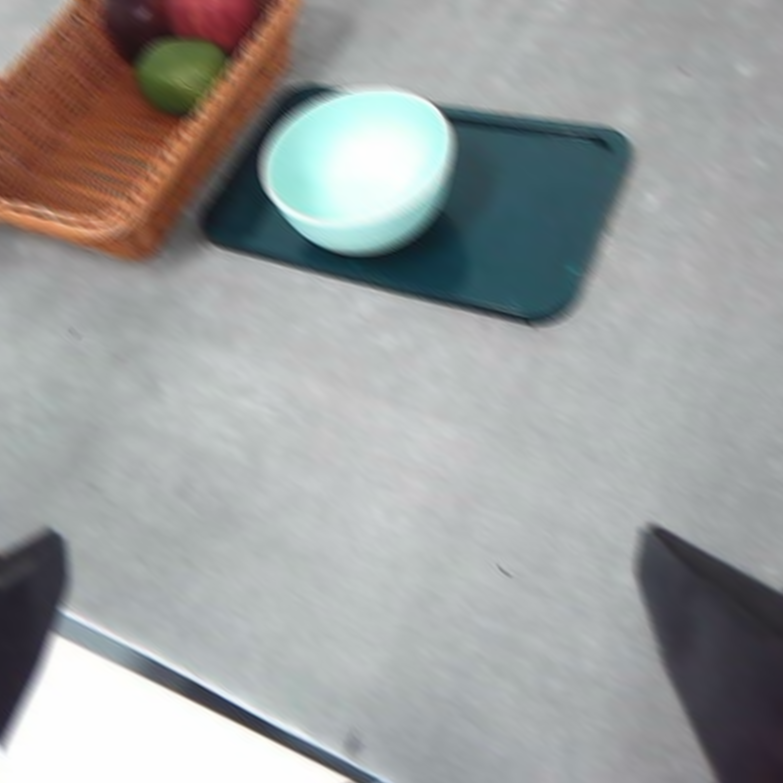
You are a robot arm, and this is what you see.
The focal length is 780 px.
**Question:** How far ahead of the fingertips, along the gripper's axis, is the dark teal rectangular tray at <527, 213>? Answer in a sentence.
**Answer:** Moving straight along its axis, the tool tip reaches the level of the dark teal rectangular tray at <527, 213> after 0.401 m.

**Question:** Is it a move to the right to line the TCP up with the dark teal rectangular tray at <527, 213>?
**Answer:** yes

